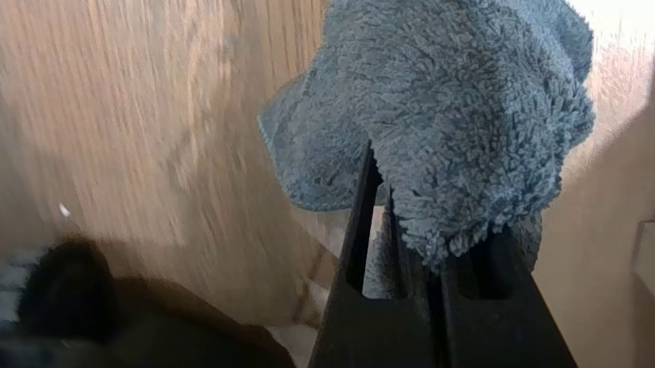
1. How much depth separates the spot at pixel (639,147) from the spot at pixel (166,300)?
0.109 m
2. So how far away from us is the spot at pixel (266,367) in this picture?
0.562 m
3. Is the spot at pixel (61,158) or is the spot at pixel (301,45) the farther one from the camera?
The spot at pixel (61,158)
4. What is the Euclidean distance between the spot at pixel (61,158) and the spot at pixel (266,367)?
0.293 m
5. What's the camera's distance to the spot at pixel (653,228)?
0.492 m
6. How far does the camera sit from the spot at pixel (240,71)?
0.459 m
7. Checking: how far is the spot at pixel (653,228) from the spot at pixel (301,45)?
0.389 m
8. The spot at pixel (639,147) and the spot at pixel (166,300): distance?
0.507 m
